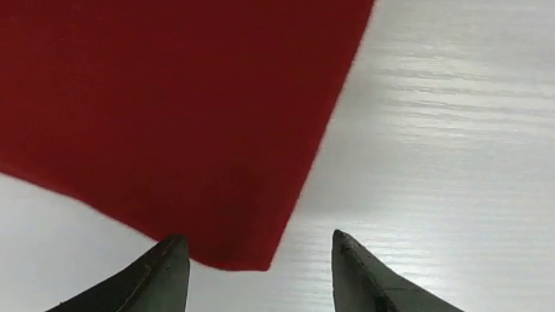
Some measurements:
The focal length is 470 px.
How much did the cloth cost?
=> Can't tell from the photo
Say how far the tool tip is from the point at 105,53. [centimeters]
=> 9.1
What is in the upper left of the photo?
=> A dark red cloth
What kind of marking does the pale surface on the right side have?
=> It has faint streaky lines like wood grain running across it.
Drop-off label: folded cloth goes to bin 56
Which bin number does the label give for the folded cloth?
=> The label says the folded cloth goes to bin 56.
